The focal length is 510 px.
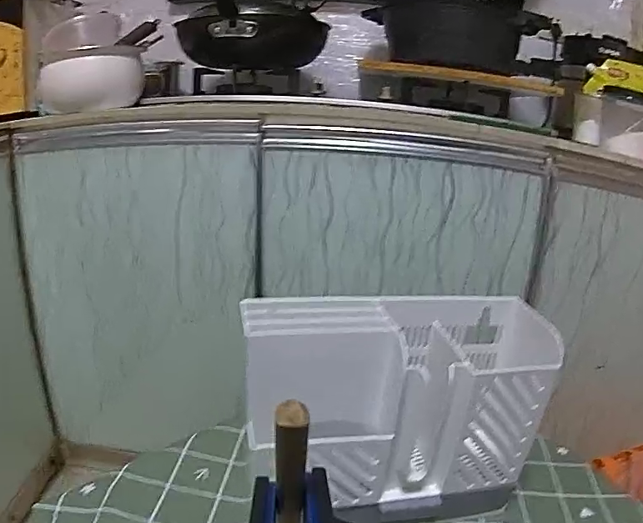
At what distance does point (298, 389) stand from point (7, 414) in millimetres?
743

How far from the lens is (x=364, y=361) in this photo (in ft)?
1.122

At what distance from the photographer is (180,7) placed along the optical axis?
1223mm

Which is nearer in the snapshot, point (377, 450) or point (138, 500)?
point (377, 450)

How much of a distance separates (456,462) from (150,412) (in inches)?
28.28

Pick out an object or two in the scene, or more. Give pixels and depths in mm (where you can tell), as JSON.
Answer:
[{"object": "brown wooden chopstick", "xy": [288, 472]}, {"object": "white utensil holder", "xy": [400, 398], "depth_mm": 341}]

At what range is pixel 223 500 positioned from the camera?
405 mm

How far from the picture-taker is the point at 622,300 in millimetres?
774

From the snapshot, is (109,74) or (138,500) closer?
(138,500)

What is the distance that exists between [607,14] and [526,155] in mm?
821

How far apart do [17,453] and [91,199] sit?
0.510 metres

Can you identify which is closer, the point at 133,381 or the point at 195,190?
the point at 195,190

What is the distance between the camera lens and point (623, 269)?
0.759 m

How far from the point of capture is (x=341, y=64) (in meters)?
1.258

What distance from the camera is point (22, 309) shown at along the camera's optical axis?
2.787 feet

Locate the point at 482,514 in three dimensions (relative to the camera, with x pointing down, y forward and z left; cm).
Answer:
(22.1, 40.6, -15.1)

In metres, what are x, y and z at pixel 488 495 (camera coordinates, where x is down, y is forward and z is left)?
(0.198, 0.398, -0.151)

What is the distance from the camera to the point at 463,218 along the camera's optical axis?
2.541 ft
